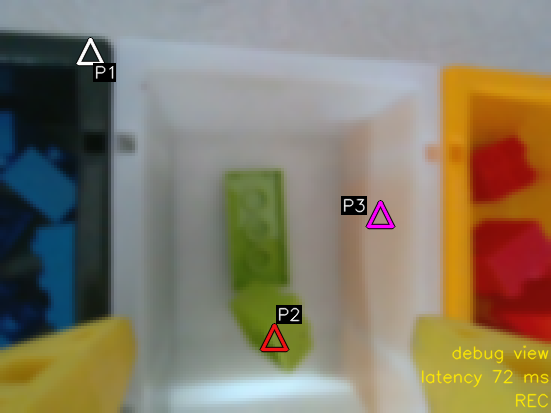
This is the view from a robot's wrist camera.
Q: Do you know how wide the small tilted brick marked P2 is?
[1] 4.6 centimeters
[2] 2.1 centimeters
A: [1]
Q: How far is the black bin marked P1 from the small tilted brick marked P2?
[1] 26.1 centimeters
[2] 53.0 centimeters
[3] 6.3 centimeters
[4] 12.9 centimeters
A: [4]
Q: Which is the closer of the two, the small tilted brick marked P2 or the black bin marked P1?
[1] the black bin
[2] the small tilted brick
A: [1]
